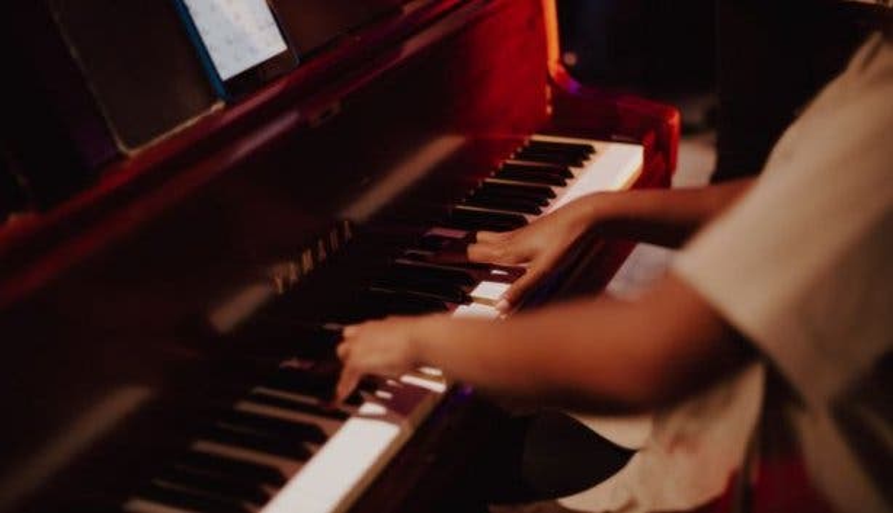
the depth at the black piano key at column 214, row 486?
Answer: 0.926 m
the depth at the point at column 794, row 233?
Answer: 0.724 m
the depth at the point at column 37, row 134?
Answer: 0.860 m
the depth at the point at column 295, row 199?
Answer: 1.044 m
